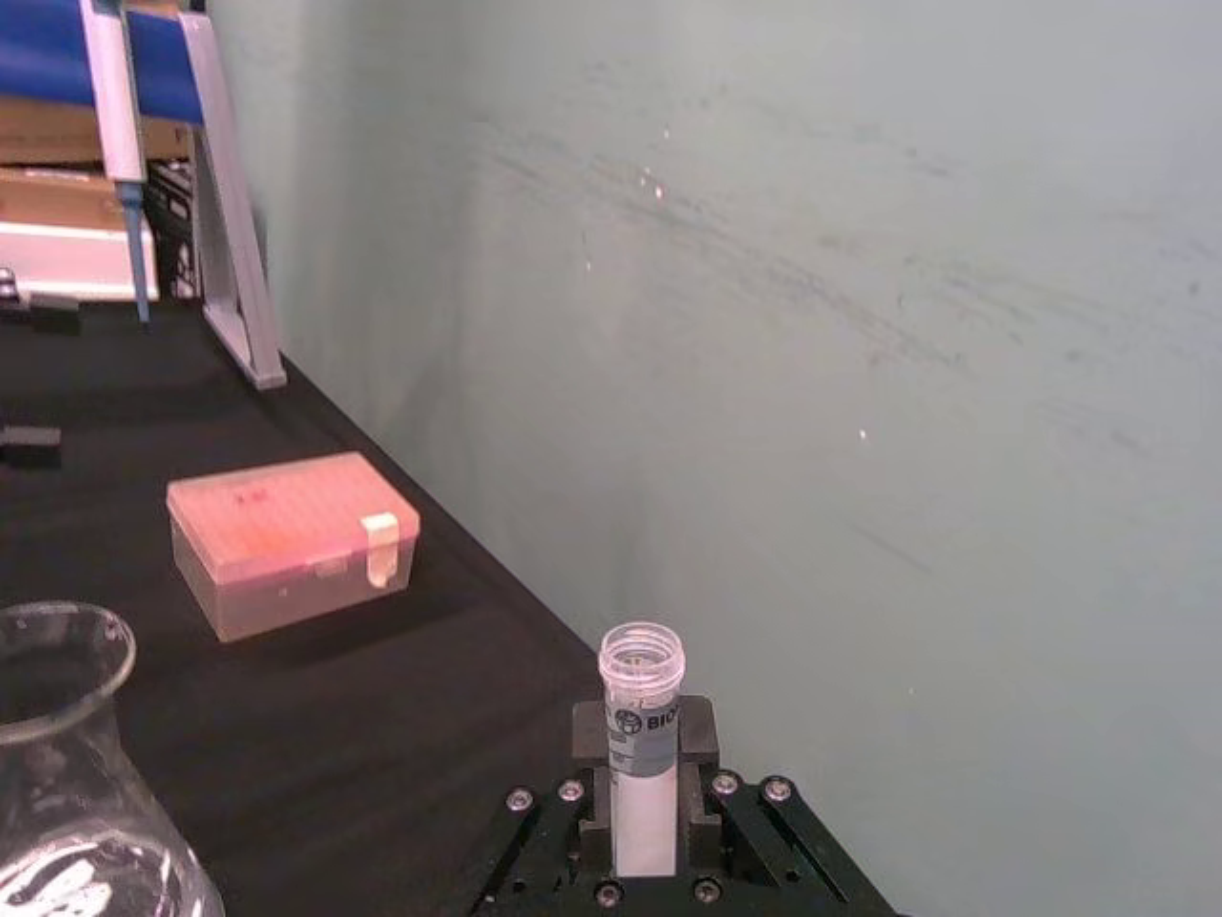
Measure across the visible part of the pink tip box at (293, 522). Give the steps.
Actual size ≈ 9.3 cm
Edge pixels: (284, 465), (309, 616)
Apparent size = √((309 − 284)² + (616 − 465)²) = 153 px
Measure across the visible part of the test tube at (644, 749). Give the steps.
Actual size ≈ 1.3 cm
Edge pixels: (610, 749), (676, 749)
Apparent size = 676 − 610 = 66 px
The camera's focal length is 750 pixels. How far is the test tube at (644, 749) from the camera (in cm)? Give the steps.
Distance = focal length × actual size ÷ apparent size = 750 × 1.3 ÷ 66 = 14.8 cm
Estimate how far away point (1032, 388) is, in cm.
56.9
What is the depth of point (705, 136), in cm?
73.3
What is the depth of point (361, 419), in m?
1.364
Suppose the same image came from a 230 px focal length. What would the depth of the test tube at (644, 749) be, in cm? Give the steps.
Distance = focal length × actual size ÷ apparent size = 230 × 1.3 ÷ 66 = 4.5 cm
